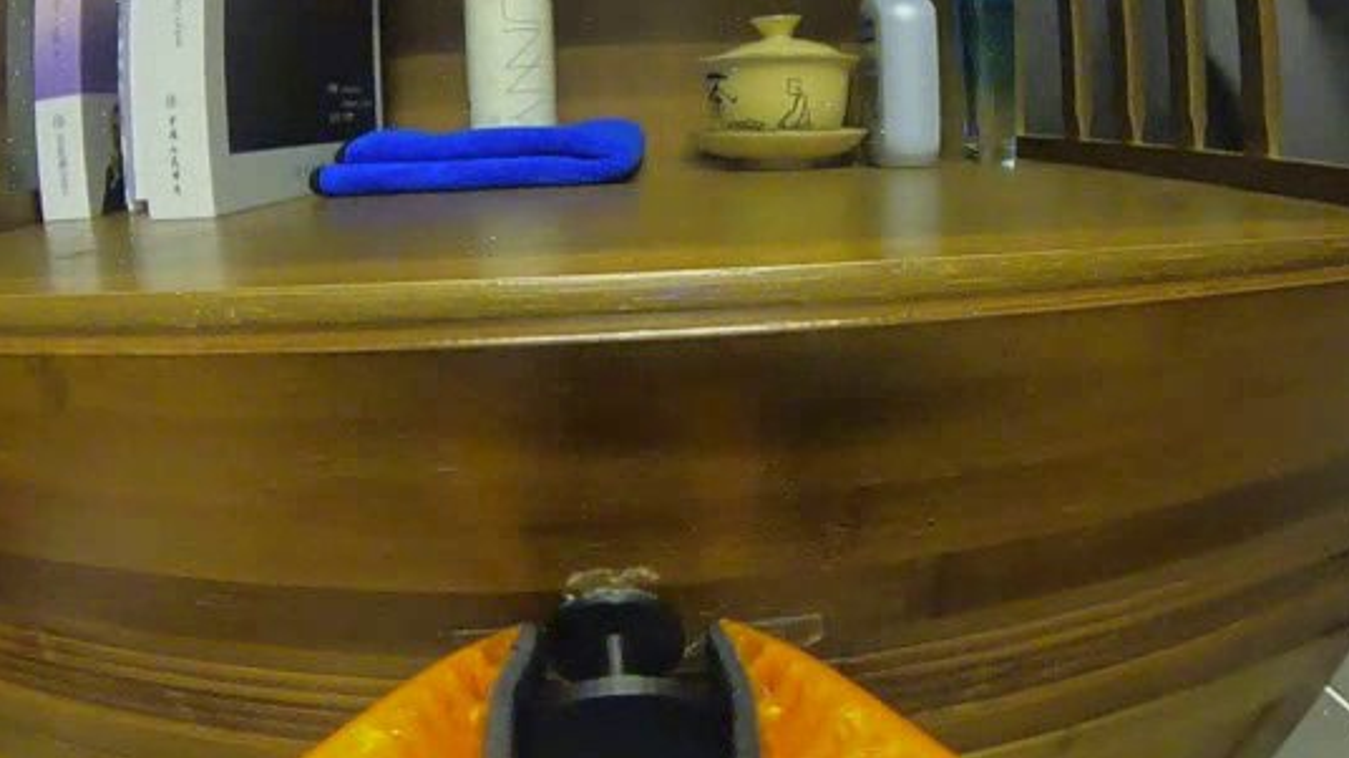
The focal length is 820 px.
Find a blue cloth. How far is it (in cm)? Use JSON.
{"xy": [514, 152], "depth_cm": 34.7}
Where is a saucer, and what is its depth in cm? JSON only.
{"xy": [751, 147], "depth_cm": 37.8}
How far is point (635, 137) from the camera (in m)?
0.414
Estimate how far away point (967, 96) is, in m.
0.416
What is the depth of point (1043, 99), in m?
0.443
